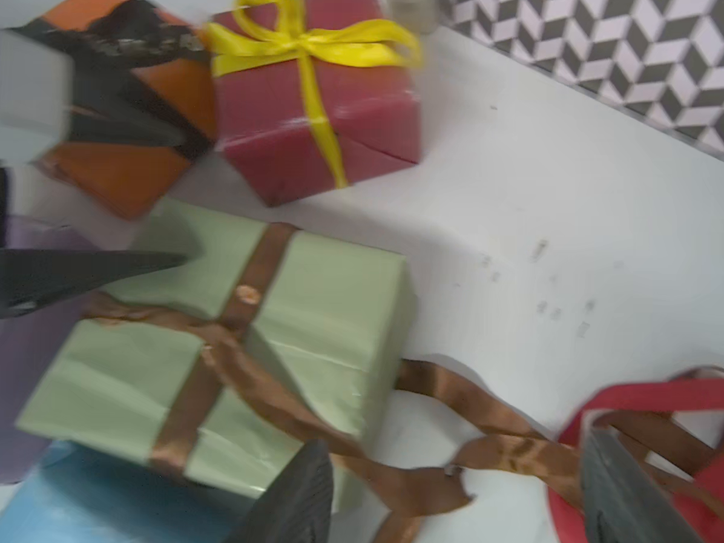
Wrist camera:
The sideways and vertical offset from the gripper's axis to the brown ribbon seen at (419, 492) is 0.002m left and 0.155m down.
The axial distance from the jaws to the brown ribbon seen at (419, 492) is 0.088m.
